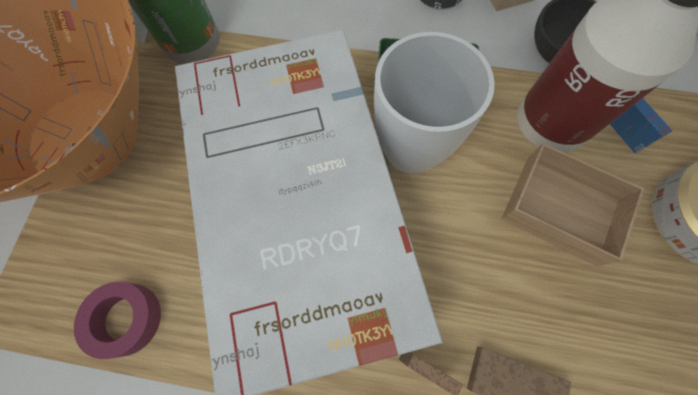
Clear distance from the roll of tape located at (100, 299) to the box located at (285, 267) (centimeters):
6.4
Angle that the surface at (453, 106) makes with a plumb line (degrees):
9
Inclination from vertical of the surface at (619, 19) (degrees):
34
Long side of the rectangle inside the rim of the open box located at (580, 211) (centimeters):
7.8
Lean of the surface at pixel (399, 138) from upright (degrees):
2
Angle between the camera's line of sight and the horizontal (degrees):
71
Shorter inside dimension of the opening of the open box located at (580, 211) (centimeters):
6.1
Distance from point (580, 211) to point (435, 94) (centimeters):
15.6
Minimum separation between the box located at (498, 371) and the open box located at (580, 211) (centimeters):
9.2
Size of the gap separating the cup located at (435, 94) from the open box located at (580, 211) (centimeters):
6.2
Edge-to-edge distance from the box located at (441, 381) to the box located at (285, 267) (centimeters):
0.5
